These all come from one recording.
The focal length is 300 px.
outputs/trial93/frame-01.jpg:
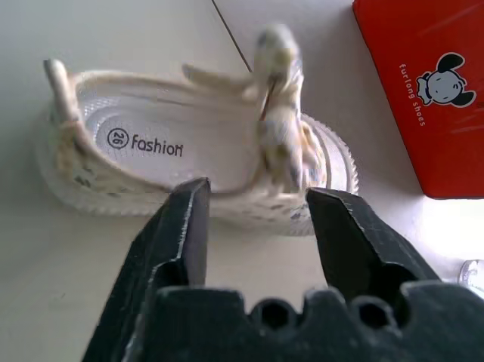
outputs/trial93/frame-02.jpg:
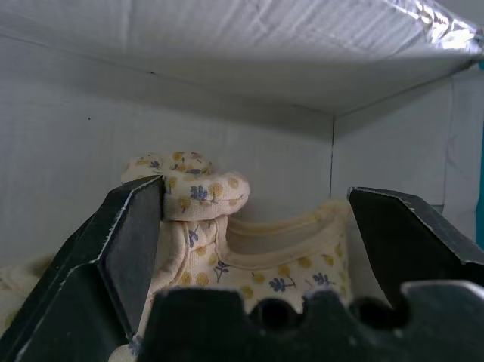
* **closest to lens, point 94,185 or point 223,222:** point 223,222
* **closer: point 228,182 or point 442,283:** point 442,283
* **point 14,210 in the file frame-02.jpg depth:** 18 cm
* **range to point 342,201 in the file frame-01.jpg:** 8 cm
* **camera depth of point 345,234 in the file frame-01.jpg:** 7 cm
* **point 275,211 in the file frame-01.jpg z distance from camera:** 15 cm
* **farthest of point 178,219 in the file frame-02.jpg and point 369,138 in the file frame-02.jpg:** point 369,138 in the file frame-02.jpg
